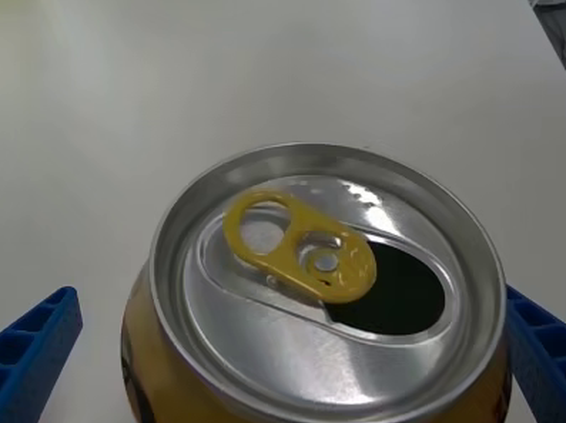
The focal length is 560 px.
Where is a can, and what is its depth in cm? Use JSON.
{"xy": [294, 369], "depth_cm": 7.6}
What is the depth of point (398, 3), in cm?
46.4
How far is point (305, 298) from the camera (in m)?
0.085
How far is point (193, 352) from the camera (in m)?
0.076
